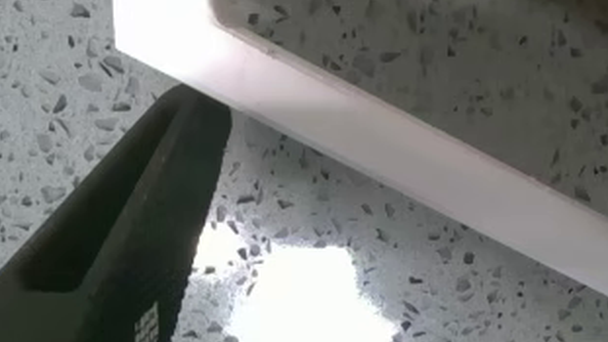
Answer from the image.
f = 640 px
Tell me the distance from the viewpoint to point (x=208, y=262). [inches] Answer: 6.3 inches or so.
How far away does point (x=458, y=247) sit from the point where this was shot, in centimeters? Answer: I'd estimate 15.2 centimeters.
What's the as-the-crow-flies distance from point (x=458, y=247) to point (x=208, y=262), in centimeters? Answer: Around 6.1 centimeters, point to point.
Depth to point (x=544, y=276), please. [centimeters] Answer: 15.1 centimeters or so.
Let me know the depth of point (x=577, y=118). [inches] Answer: 5.6 inches, roughly.
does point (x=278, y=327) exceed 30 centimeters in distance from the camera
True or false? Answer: false
